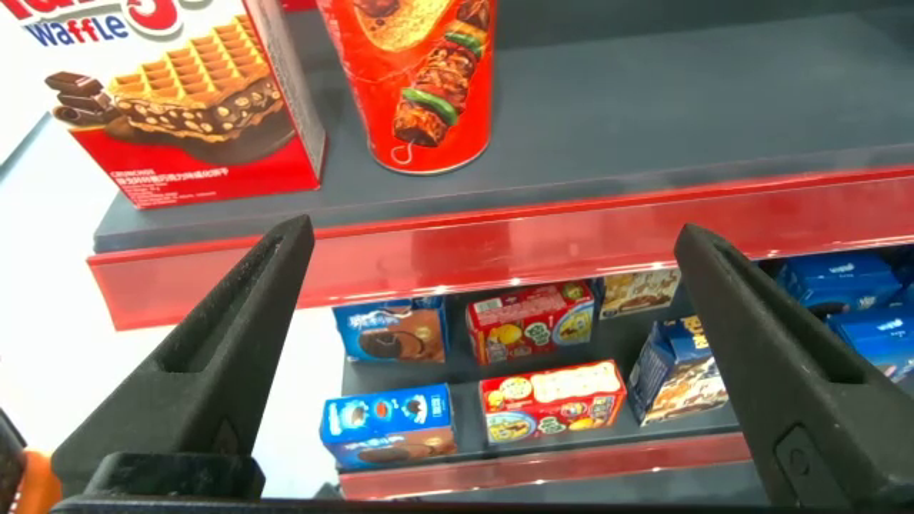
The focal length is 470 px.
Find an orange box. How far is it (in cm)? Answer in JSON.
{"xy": [547, 401], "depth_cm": 45.3}
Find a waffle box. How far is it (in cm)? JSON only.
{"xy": [176, 87], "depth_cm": 19.5}
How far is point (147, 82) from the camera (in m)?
0.19
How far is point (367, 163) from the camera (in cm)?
24.2
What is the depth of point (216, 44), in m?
0.18
